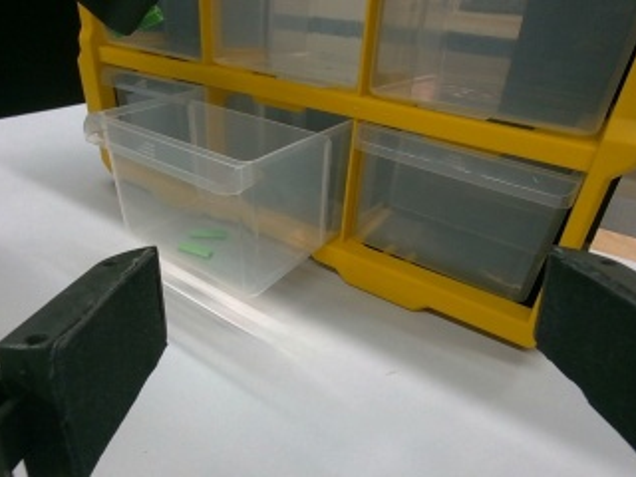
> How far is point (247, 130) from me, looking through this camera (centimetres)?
around 28 centimetres
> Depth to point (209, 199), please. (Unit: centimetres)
around 22 centimetres
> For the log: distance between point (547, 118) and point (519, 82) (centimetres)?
around 2 centimetres
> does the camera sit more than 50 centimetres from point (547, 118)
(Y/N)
N
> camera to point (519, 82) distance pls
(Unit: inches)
around 8 inches
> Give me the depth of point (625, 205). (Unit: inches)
around 48 inches
